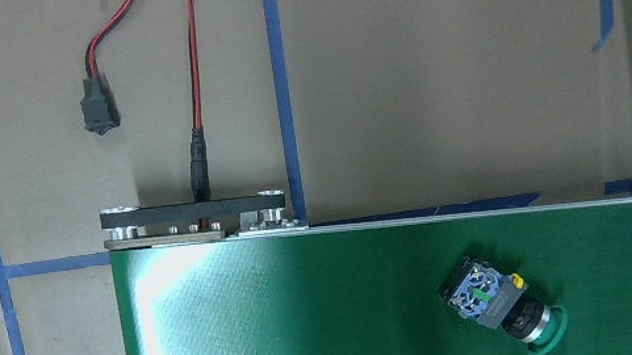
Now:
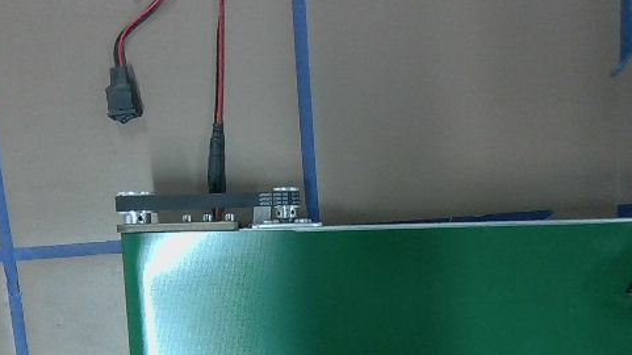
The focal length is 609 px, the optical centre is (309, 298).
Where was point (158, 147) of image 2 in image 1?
[139, 156]
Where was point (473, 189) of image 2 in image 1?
[459, 177]
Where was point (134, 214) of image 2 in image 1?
[120, 231]
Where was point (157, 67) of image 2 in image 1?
[131, 74]
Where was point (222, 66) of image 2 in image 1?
[197, 68]
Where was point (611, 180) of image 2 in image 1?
[597, 158]
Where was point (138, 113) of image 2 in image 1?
[116, 124]
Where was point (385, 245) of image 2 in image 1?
[373, 244]
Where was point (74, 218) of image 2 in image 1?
[61, 233]
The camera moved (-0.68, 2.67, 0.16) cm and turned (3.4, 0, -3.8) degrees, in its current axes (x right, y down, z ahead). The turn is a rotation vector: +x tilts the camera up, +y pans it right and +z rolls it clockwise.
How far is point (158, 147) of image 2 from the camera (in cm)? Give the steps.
Match in image 1: (139, 156)
Lens distortion: small
Without the rotation = (139, 156) rotated by (-3.4, 0, 3.8) degrees = (150, 183)
Disparity in y = 183 - 147 = 36 px
Pixels from centre = 183 - 298 = -115 px
Depth = (focal length · move down - pixels from centre · move ahead) / disparity = (609 · 2.67 - (-115) · 0.16) / 36 = (1626.03 - (-18.4)) / 36 = 1644.43 / 36 = 45.7 cm
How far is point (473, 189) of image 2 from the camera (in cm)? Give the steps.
Match in image 1: (459, 177)
Lens distortion: small
Without the rotation = (459, 177) rotated by (-3.4, 0, 3.8) degrees = (464, 224)
Disparity in y = 224 - 189 = 35 px
Pixels from centre = 224 - 298 = -74 px
Depth = (focal length · move down - pixels from centre · move ahead) / disparity = (609 · 2.67 - (-74) · 0.16) / 35 = (1626.03 - (-11.84)) / 35 = 1637.87 / 35 = 46.8 cm
